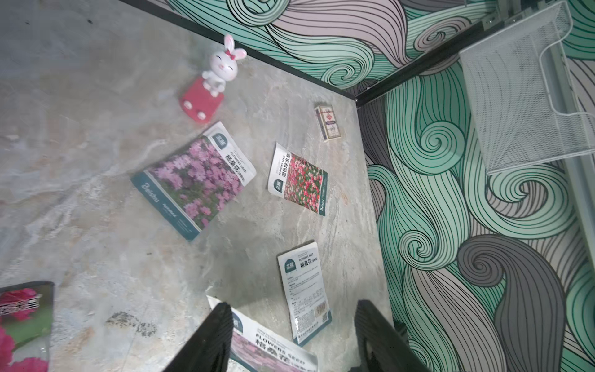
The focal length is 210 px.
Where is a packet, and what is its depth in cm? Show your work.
Position in the image: (296, 180)
Edges: (291, 201), (308, 162)
Span in pixels = √((308 − 291)² + (201 − 162)²) = 43 px
Physical span ≈ 10.2 cm
Depth = focal length × physical span ÷ span in pixels = 210 × 10.2 ÷ 43 = 49.8 cm
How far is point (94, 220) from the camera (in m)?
0.26
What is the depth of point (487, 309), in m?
0.53
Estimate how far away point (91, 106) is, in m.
0.27
